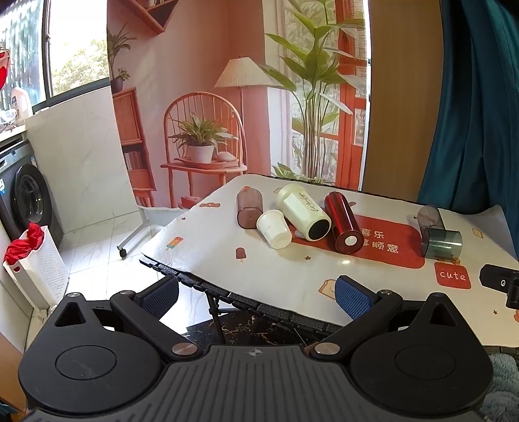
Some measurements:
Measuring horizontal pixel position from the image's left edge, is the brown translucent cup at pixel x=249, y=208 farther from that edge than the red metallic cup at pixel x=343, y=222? no
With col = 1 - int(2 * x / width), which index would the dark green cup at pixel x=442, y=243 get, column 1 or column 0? column 0
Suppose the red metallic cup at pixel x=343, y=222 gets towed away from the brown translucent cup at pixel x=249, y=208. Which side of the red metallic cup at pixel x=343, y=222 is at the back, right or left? left
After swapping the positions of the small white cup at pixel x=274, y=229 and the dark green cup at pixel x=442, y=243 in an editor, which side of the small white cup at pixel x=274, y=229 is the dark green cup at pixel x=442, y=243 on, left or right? left
